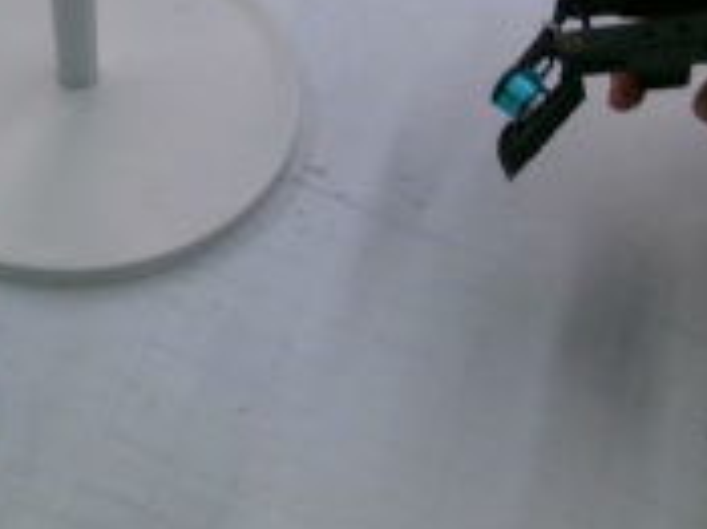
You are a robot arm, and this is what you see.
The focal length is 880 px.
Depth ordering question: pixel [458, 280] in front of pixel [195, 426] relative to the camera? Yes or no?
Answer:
No.
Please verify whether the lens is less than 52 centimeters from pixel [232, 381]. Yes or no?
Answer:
Yes.
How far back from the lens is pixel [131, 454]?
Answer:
31.3 centimeters.
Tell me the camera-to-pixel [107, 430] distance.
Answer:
31.5 centimeters.
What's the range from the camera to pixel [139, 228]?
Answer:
34.7 centimeters.
